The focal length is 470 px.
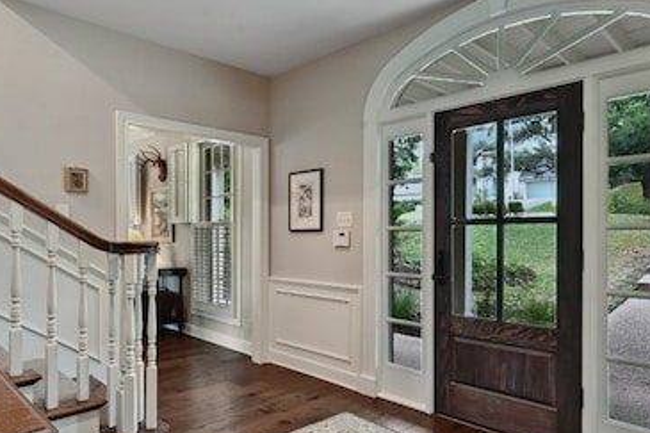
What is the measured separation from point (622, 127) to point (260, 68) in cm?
279

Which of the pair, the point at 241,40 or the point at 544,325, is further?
the point at 241,40

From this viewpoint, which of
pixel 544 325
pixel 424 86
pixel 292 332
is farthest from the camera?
pixel 292 332

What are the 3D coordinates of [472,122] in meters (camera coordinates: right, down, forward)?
(0.91, -0.58, 2.97)

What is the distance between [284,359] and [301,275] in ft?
2.55

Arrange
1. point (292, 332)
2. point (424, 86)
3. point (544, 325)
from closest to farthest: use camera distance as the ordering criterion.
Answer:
point (544, 325), point (424, 86), point (292, 332)

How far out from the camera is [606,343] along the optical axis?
2403 millimetres

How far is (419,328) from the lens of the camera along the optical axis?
3.21 m

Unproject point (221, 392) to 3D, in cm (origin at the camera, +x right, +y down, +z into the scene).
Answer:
(-76, 131, 343)

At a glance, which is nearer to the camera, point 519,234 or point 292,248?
point 519,234

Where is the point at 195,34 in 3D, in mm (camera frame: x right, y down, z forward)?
(-938, -1299, 3440)

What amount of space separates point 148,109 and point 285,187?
128 cm

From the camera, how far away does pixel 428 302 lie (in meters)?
3.14

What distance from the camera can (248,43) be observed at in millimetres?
3594

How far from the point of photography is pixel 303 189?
4.00 metres

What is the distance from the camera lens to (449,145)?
121 inches

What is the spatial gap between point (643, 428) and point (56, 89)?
3871mm

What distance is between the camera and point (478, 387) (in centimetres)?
287

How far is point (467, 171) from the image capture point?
299 centimetres

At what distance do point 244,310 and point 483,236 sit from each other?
8.94 ft

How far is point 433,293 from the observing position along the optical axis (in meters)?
3.12

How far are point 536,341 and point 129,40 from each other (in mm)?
3364

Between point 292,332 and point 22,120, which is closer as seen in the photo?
point 22,120
